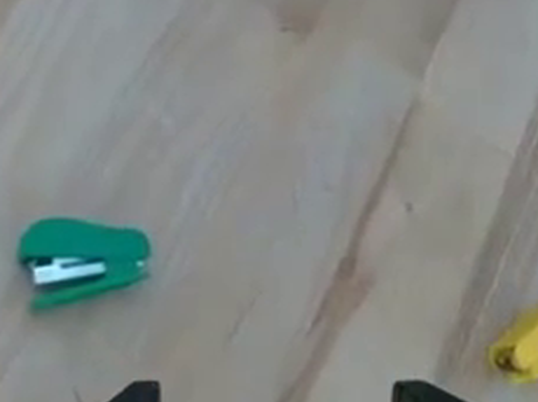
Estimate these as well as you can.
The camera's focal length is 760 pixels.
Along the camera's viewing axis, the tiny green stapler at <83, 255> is 8.9 in out.
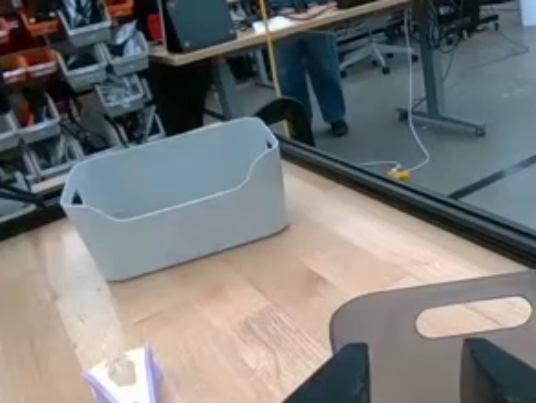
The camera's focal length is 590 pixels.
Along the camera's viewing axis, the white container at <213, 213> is 20.6 in out.
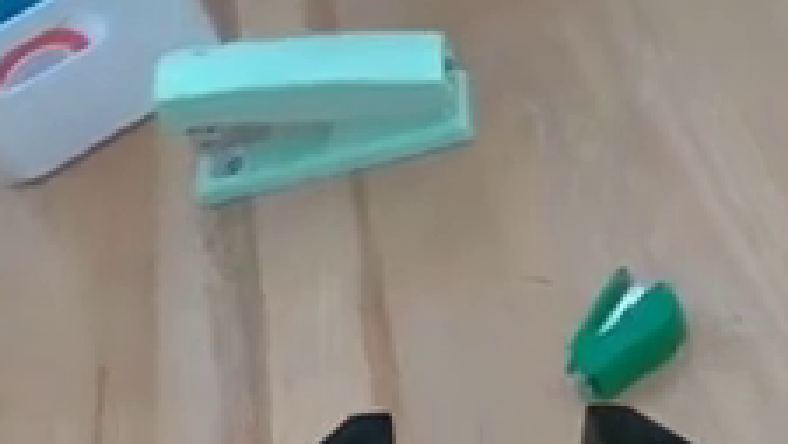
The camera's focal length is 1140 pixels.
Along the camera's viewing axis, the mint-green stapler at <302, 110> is 16.9 in out.
